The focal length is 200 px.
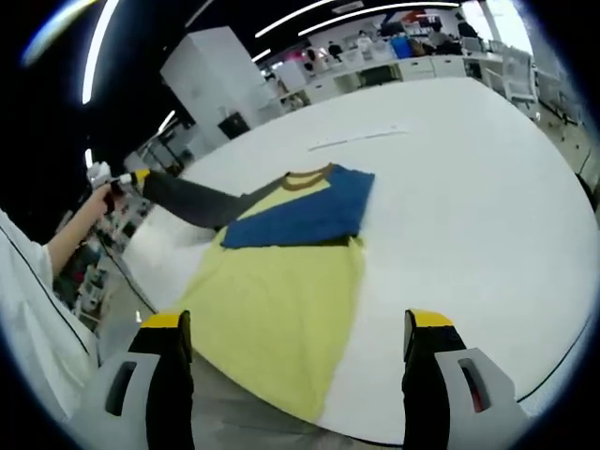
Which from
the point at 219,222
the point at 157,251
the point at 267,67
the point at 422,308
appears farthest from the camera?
the point at 267,67

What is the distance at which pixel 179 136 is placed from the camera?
4.672 m

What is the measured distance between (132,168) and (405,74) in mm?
6575

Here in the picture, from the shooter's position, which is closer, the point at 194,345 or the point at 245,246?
the point at 194,345

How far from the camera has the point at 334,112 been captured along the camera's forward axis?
0.716 meters

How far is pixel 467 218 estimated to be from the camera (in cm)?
19.6

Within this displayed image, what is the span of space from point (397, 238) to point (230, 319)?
0.914ft

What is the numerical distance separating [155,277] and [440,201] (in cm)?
77.7

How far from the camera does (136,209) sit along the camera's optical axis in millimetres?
4326

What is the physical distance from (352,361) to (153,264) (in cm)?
75.4

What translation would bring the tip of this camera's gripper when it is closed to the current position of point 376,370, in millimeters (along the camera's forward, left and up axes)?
(21, -69, -91)

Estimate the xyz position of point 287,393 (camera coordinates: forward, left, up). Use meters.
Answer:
(0.167, 0.010, -0.192)

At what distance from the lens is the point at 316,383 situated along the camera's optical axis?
0.164m

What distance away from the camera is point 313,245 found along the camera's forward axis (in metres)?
0.305

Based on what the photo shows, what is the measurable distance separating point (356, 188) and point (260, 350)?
0.299 m

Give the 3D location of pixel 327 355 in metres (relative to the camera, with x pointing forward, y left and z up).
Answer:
(0.183, -0.034, -0.143)

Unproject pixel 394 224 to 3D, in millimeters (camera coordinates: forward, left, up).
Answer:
(258, -138, 1)

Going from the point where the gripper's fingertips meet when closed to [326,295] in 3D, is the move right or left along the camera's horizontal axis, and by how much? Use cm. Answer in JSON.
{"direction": "right", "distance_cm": 2.7}

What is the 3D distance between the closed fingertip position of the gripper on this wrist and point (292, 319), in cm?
12.8

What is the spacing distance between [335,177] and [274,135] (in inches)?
24.00

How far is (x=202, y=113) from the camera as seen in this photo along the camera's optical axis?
2733mm

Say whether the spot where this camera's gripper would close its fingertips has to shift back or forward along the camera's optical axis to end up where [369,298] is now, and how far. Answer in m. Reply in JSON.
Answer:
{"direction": "forward", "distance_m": 0.081}

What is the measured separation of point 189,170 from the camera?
159.0cm

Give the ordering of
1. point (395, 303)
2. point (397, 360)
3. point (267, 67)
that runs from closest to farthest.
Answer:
point (397, 360) < point (395, 303) < point (267, 67)

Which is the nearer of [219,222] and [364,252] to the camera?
[364,252]

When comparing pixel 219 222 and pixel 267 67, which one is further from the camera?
pixel 267 67

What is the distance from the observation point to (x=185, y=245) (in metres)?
0.556
